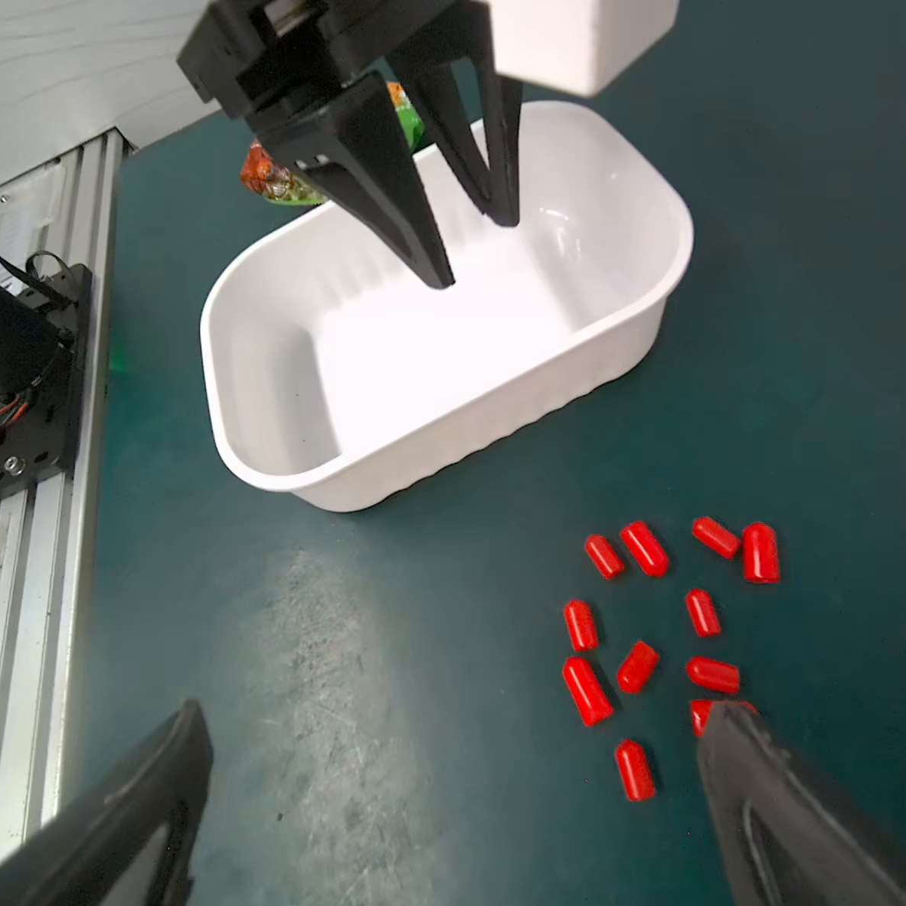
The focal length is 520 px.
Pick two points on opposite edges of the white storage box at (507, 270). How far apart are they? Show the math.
Physical span ~ 25.5 cm
Endpoints: (212, 426), (669, 185)
Apparent span = sqrt((669 - 212)**2 + (426 - 185)**2) = 517 px
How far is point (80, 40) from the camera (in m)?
0.516
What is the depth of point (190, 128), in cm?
56.2
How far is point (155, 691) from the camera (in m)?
0.278
